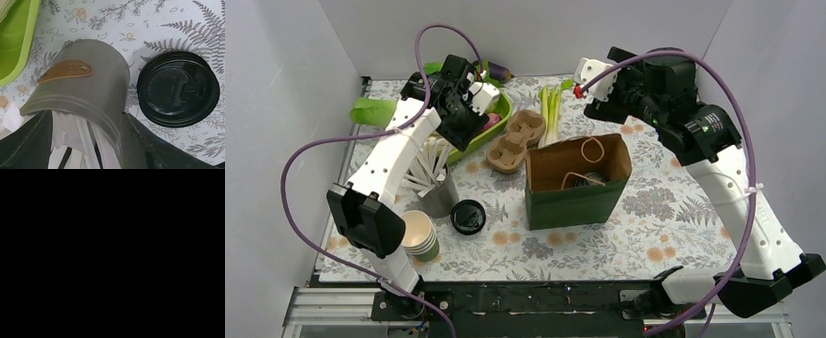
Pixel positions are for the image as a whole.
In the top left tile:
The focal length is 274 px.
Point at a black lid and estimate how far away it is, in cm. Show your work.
Pixel: (178, 88)
Edge pixels: (138, 94), (218, 83)
Size in pixels = √((218 − 138)² + (94 − 83)²) = 81 px
True size ≈ 9.2 cm
Distance = focal length × true size / size in pixels = 274 × 9.2 / 81 = 31.1 cm
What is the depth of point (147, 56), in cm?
34.6
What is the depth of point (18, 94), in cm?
41.1
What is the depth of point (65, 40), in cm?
35.4
